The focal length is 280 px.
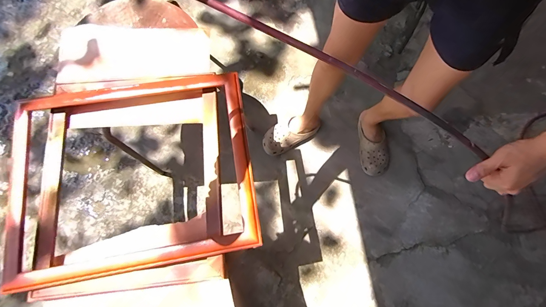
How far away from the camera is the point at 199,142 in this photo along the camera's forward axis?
1183 millimetres

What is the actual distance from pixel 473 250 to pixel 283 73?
3.380 ft

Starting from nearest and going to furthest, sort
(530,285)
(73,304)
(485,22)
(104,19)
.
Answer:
(485,22), (73,304), (104,19), (530,285)

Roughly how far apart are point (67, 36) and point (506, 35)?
1015 mm

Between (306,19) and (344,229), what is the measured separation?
37.36 inches

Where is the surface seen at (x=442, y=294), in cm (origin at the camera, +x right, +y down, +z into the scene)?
(61.4, 50.6, 101.6)

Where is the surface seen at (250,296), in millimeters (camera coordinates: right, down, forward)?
(-79, 507, 1033)

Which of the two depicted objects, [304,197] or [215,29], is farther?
[215,29]

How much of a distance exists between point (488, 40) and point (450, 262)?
2.801 feet

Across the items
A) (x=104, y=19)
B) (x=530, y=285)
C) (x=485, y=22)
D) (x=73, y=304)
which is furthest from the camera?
(x=530, y=285)

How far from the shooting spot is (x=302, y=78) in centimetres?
123.6

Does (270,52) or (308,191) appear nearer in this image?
(308,191)

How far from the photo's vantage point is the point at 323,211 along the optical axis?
110.1 centimetres

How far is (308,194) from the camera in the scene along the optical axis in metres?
1.117

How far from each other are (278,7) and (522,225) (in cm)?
136.5

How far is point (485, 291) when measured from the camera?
1002 mm

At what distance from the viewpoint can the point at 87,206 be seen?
1.144m

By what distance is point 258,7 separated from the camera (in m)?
1.336

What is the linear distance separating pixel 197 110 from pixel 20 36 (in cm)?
122.3

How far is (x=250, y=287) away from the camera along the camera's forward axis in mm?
1039

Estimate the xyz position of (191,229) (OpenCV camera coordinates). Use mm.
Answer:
(-187, 175, 676)

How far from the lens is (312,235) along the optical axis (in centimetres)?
108.6

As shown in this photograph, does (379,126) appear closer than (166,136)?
Yes
